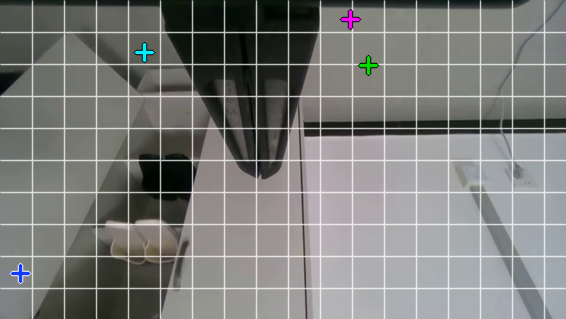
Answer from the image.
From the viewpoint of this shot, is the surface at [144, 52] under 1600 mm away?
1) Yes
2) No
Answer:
1
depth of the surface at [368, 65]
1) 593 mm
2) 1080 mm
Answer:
2
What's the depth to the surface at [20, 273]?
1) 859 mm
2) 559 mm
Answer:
2
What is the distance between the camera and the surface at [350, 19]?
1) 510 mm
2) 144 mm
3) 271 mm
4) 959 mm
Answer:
4
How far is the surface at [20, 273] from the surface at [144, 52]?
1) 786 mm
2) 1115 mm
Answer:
1
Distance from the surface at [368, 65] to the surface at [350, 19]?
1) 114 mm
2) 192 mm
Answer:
2
